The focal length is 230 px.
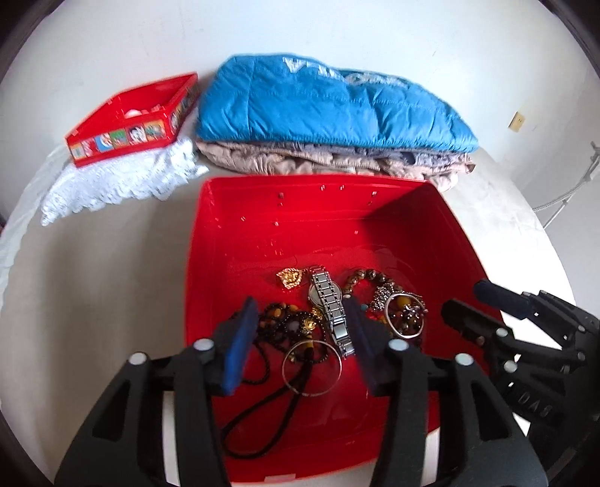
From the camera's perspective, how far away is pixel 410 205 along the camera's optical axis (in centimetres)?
25.6

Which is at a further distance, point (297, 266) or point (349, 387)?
point (297, 266)

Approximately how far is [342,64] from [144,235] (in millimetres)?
542

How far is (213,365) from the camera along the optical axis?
2.70 inches

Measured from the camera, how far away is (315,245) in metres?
0.24

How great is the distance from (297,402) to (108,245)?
0.871 ft

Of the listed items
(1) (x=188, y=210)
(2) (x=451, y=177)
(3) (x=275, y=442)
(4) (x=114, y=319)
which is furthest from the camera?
(2) (x=451, y=177)

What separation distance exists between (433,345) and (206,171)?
0.35 meters

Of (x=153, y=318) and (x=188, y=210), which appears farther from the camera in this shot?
(x=188, y=210)

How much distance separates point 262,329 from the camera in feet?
0.60

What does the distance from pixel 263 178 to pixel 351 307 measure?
143mm

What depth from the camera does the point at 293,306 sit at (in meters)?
0.20

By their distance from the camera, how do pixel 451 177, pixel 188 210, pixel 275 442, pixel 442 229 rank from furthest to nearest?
pixel 451 177 > pixel 188 210 > pixel 442 229 > pixel 275 442

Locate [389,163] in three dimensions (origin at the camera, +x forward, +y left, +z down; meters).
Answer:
(0.302, -0.128, -0.121)

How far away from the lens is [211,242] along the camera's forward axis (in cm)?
20.7

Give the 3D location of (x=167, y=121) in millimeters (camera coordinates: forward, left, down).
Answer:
(264, 199, -186)

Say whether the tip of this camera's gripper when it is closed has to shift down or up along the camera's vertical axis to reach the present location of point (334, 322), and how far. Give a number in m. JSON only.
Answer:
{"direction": "down", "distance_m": 0.031}

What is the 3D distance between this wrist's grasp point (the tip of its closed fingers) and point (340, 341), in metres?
0.08

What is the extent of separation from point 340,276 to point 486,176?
543mm

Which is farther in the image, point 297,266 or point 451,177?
point 451,177

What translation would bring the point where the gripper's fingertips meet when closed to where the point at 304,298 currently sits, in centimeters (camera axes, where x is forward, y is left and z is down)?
(7.8, -0.3, 1.3)

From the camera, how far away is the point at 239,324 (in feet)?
0.30

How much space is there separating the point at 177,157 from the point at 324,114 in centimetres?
20.4

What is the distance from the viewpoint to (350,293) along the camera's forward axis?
0.21m

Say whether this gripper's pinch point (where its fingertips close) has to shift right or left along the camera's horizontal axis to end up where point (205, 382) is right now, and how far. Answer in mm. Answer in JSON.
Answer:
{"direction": "left", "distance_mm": 30}

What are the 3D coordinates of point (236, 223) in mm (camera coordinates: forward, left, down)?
(240, 70, -25)

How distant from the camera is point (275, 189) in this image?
0.21 m
